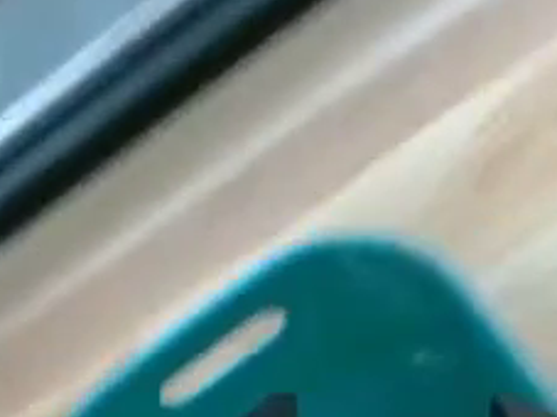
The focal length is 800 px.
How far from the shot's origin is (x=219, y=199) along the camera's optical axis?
0.24m

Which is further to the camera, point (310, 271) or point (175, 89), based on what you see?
point (175, 89)

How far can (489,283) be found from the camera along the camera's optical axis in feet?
0.66

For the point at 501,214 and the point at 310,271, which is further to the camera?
the point at 501,214

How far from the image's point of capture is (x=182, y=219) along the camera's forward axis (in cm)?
24.1

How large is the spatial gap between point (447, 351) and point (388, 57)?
90mm

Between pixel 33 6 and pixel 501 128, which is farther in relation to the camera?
pixel 33 6

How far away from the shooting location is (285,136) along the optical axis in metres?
0.24

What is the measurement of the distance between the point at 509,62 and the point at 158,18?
0.10m

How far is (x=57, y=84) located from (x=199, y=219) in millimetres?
64

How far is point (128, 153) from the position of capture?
0.26 metres

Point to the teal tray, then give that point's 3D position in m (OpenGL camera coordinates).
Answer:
(342, 371), at (0.016, -0.041, -0.195)

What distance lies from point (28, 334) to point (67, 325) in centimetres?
1.4

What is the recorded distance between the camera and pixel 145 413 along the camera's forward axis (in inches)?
6.84

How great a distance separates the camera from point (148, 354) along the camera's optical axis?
0.16 m

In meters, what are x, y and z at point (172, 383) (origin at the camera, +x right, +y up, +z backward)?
(-0.024, -0.040, -0.178)

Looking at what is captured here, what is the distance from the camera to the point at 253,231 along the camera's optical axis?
0.757 feet

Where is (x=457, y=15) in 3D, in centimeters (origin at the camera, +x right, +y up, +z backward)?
(5.1, 5.4, -22.9)
